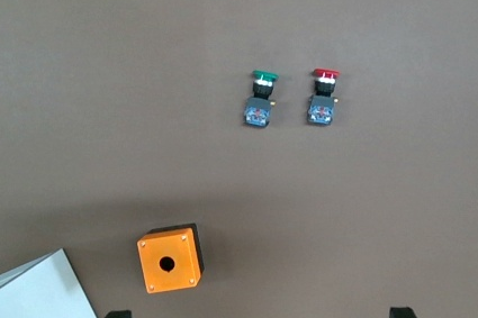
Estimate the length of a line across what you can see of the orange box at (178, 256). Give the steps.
Actual size ≈ 8.4 cm
Edge pixels: (140, 263), (200, 253)
Apparent size = √((200 - 140)² + (263 - 253)²) = 61 px
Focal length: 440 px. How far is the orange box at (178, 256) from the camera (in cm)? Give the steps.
Distance from the camera = focal length · actual size / apparent size = 440 · 8.4 / 61 = 60.6 cm
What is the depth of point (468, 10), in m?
0.636
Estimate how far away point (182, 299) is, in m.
0.681
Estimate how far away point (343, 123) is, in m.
0.653
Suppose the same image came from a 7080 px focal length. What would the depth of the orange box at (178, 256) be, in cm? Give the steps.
Distance from the camera = focal length · actual size / apparent size = 7080 · 8.4 / 61 = 975.0 cm
